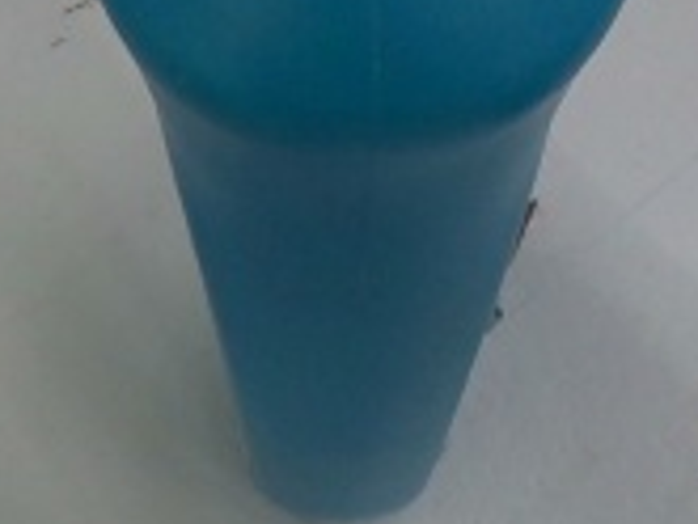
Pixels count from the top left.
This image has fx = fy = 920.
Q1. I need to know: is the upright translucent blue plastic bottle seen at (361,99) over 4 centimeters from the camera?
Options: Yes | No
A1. Yes

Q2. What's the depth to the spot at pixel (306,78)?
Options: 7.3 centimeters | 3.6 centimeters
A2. 7.3 centimeters

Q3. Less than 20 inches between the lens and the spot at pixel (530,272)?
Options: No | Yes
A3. Yes

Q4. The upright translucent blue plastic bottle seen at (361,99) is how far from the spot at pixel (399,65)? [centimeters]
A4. 0.4 centimeters.

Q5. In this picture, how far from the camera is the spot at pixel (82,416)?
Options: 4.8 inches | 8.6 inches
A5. 8.6 inches

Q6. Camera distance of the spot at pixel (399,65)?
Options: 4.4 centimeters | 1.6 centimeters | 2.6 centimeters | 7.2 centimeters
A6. 7.2 centimeters

